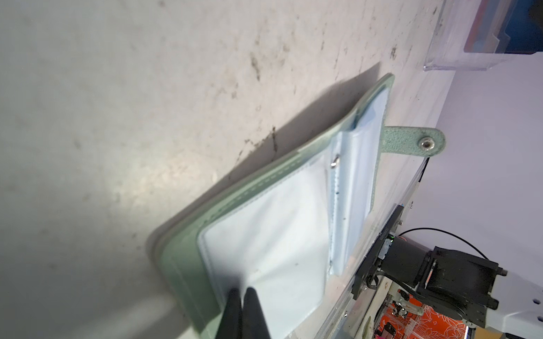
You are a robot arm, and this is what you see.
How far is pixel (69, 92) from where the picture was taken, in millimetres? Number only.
34
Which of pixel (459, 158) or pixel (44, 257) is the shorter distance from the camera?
pixel (44, 257)
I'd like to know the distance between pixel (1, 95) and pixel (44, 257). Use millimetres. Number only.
27
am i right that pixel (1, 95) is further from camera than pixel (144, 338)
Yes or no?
no
